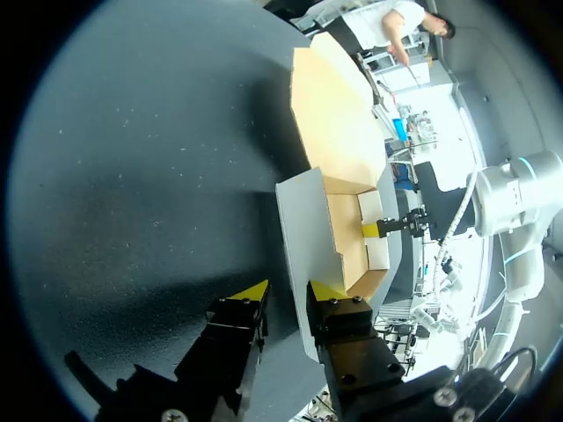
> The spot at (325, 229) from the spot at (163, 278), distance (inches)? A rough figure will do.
~4 in.
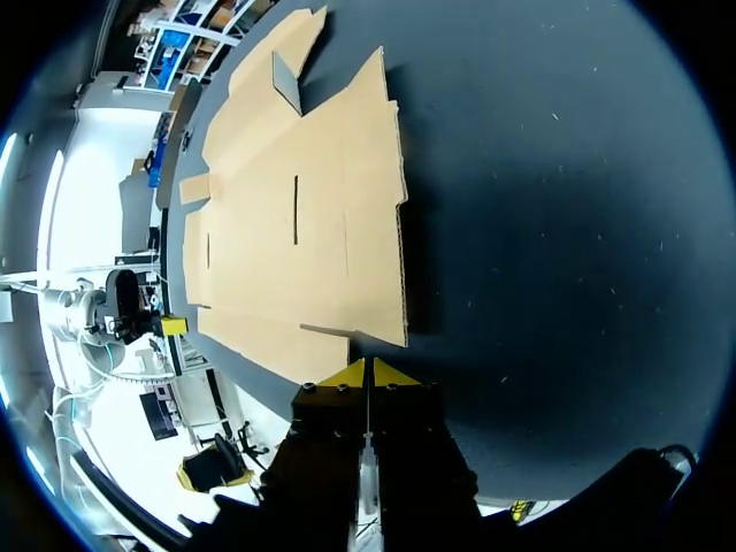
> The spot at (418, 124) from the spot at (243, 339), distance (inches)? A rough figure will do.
~8 in.
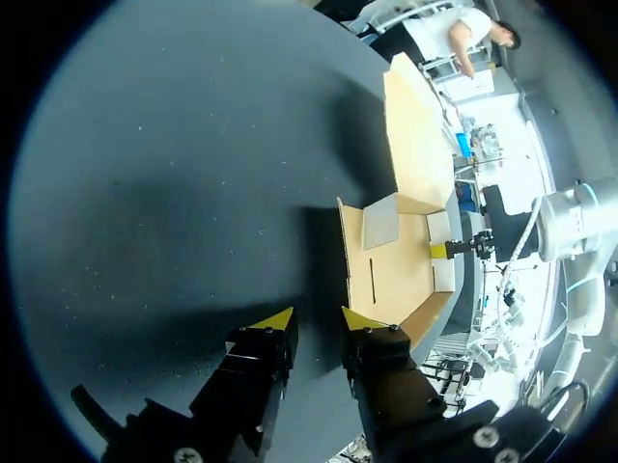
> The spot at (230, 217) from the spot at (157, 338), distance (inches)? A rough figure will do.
~3 in.
